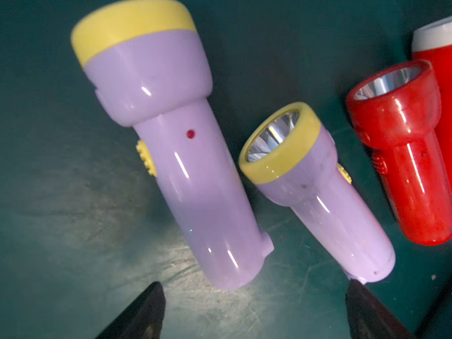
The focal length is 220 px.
**To center the gripper on the red flashlight at pixel (392, 103), go left or right?**
right

**What depth would a depth sensor at the camera report for the red flashlight at pixel (392, 103)? Report lengths in meters. Leave out the unit.**
0.108

